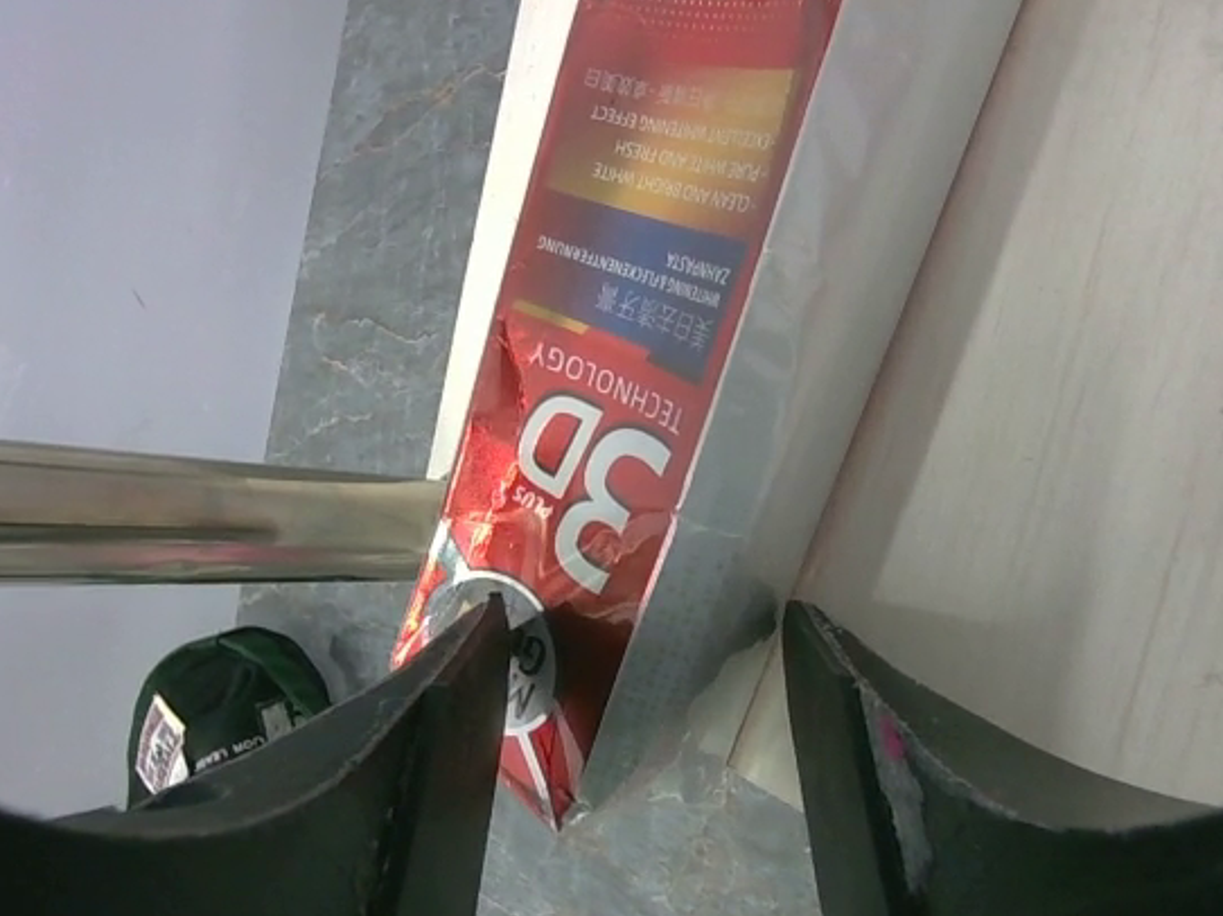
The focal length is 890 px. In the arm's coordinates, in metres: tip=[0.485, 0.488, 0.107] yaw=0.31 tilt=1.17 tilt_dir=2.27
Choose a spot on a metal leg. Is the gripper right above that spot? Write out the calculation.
Metal leg: pixel (28, 511)
Spot straight below the gripper: (648, 623)
Gap right in the picture ≈ -0.077 m
Gap up in the picture ≈ 0.019 m
Picture right, in the arm's axes = (cos(yaw), sin(yaw)) = (cos(0.31), sin(0.31)) = (0.952, 0.305)
Picture up, in the arm's axes = (-sin(yaw), cos(yaw)) = (-0.305, 0.952)
Move = gap right × picture right + gap up × picture up = -0.077 × (0.952, 0.305) + 0.019 × (-0.305, 0.952) = (-0.079, -0.005) m
New position = tip + move = (0.485, 0.488) + (-0.079, -0.005) = (0.406, 0.483) m
Length of the move = √((-0.079)² + (-0.005)²) = 0.079 m
Lined up (within 0.02 m)? 0.079 ≥ 0.02, so no
